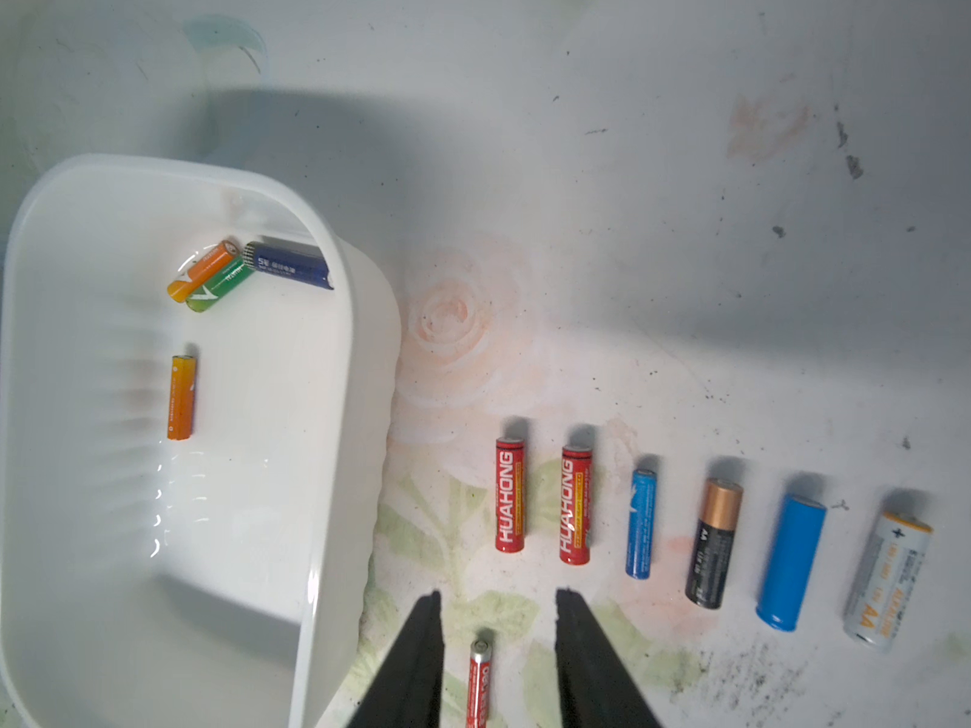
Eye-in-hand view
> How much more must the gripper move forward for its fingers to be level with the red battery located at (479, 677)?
It's 5.1 cm.
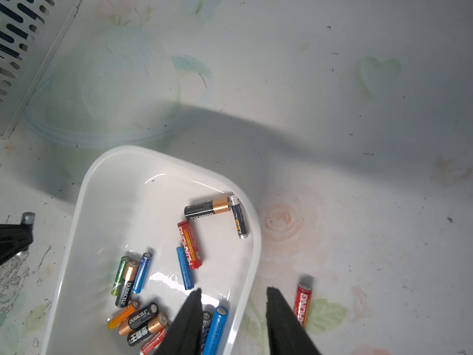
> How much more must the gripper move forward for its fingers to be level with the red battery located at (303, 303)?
It's 5.8 cm.
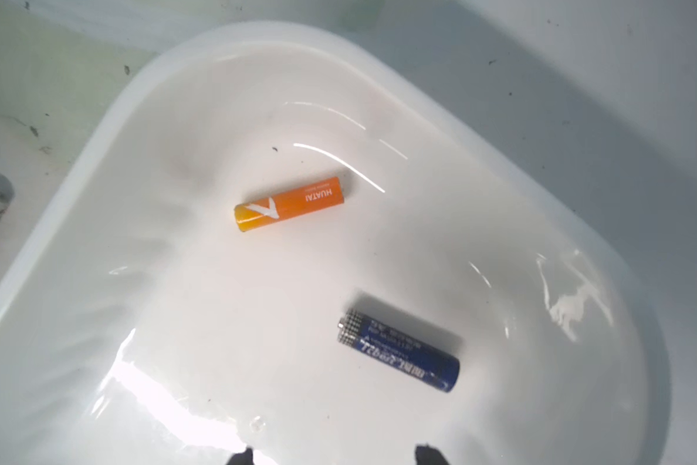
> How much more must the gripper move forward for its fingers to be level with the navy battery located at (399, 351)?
It's 5.9 cm.
